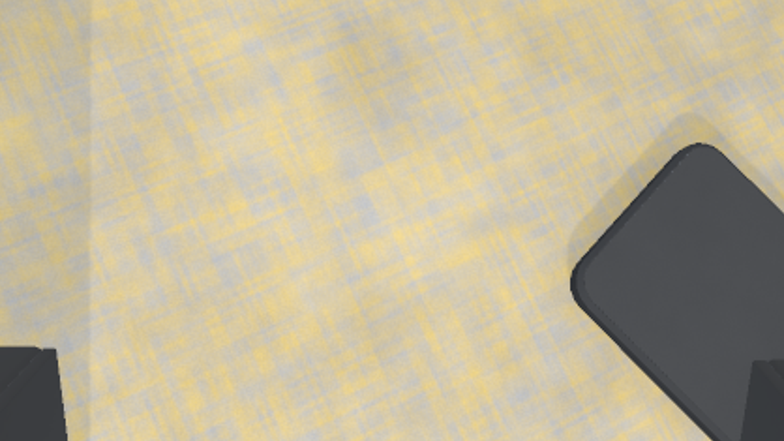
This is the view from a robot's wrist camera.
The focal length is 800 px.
Laterally, the phone lies away from the gripper tips by 10 centimeters right.
The left/right gap between the gripper fingers and the spot at pixel x=741, y=291 measures 11 centimeters right.
Depth-wise, along the approach, the phone lies in front of the fingers by 13 centimeters.
The side offset from the fingertips to the spot at pixel x=197, y=190 works out to 6 centimeters left.
